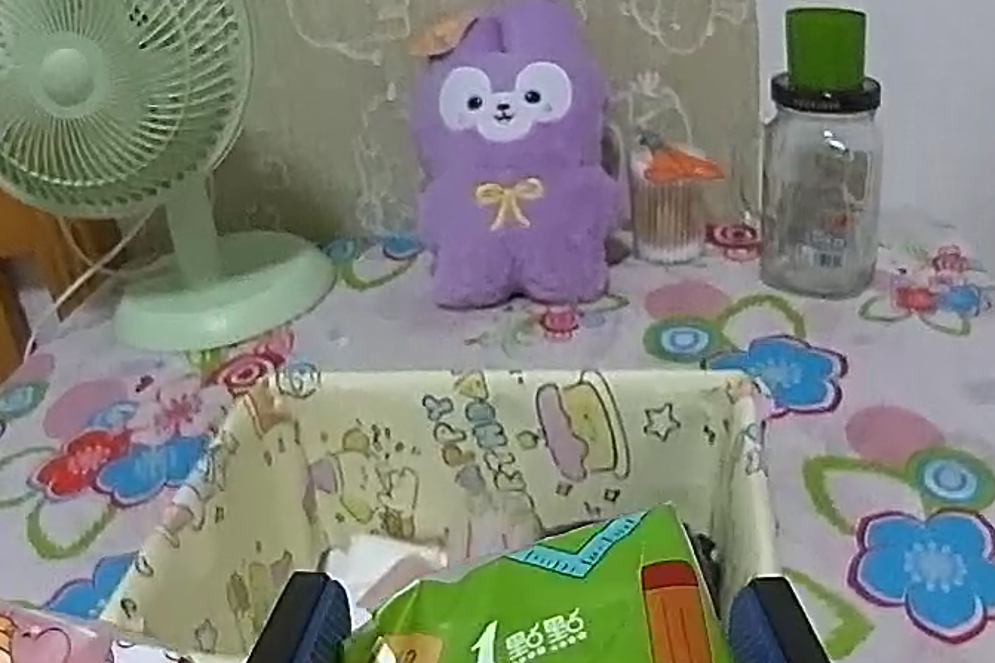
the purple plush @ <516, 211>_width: 0.122 m
